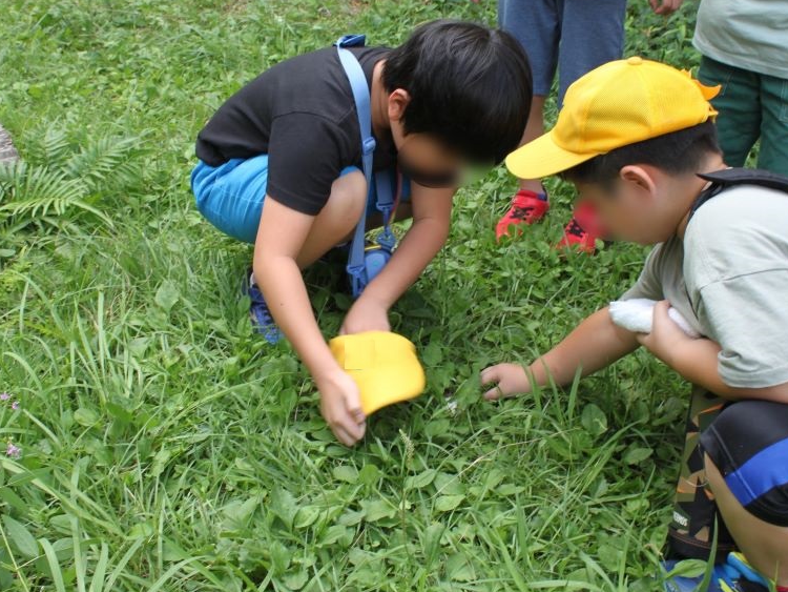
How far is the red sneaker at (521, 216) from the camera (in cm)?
264.3
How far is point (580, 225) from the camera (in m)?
2.480
